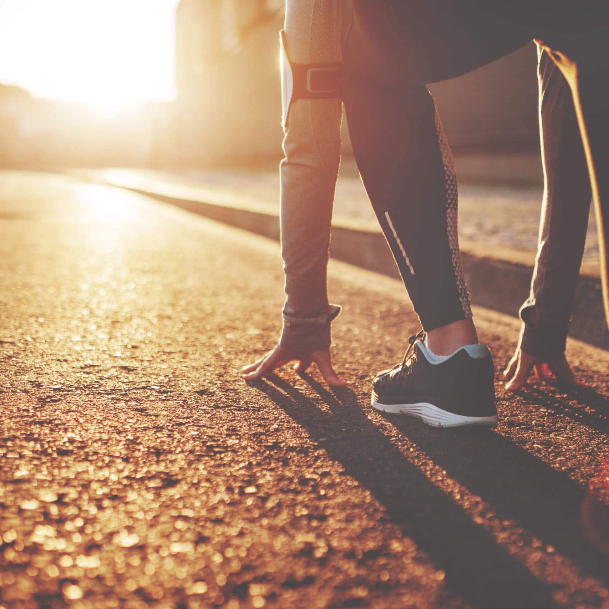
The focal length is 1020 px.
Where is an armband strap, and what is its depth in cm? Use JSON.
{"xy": [306, 79], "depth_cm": 123.6}
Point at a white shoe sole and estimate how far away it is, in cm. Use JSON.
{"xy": [434, 415], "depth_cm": 121.1}
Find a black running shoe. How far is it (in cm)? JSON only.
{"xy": [440, 387], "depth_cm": 120.1}
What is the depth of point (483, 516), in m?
0.993
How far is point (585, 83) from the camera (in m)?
0.942
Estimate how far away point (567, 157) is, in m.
1.334
